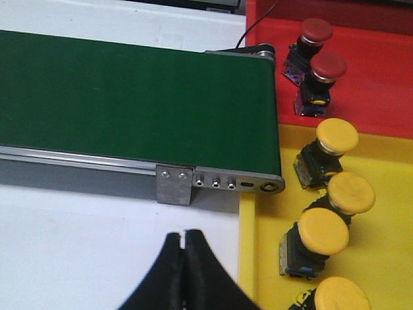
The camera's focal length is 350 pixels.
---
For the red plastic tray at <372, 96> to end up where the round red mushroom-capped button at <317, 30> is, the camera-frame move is 3.6 inches left, 2.6 inches up and 2.1 inches back.
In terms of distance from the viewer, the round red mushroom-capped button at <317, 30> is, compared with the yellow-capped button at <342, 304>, farther.
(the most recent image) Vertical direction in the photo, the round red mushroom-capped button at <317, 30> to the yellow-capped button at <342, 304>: down.
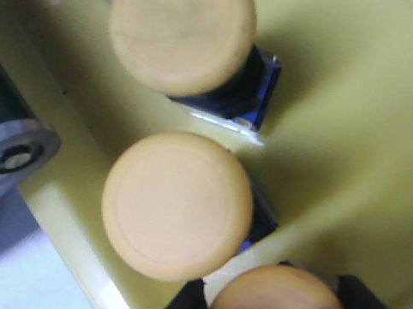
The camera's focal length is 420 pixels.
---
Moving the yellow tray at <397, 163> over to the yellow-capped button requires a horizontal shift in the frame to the left.
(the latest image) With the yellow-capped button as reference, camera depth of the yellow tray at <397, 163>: farther.
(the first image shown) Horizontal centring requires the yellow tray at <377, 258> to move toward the left.
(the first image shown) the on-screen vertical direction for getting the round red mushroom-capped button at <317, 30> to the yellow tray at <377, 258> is down
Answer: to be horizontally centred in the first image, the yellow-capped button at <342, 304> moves left.
